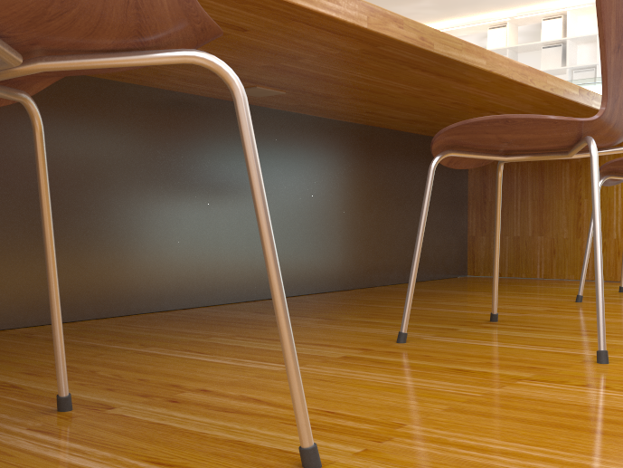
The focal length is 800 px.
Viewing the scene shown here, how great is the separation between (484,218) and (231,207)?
1.47 metres

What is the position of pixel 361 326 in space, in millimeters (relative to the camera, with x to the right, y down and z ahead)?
(106, 198, 1717)

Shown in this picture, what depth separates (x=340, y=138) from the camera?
2.64m

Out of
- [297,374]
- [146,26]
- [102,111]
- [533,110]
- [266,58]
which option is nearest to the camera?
[146,26]

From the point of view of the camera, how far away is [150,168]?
1974mm

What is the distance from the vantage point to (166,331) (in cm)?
163

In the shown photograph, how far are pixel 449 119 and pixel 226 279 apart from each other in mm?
946

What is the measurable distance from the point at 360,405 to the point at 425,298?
1.45 meters

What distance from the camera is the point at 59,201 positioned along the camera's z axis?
1.76 metres

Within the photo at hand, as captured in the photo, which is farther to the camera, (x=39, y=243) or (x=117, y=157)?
(x=117, y=157)

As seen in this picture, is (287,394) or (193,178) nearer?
(287,394)

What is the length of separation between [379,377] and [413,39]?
2.36 ft

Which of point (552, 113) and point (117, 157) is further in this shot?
point (552, 113)

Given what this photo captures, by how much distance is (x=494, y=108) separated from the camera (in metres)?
2.39

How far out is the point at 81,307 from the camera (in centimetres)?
181

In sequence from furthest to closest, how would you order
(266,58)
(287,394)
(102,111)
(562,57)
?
(562,57)
(102,111)
(266,58)
(287,394)

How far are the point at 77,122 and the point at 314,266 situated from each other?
0.97 m

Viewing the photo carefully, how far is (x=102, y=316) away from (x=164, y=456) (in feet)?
3.83

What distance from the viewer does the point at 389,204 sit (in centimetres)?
288

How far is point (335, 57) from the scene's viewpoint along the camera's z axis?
1654 mm

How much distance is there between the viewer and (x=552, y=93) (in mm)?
2145

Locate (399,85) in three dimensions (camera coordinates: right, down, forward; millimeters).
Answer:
(215, -364, 1993)

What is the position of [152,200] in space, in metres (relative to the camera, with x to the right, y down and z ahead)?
(-0.40, -0.08, 1.98)
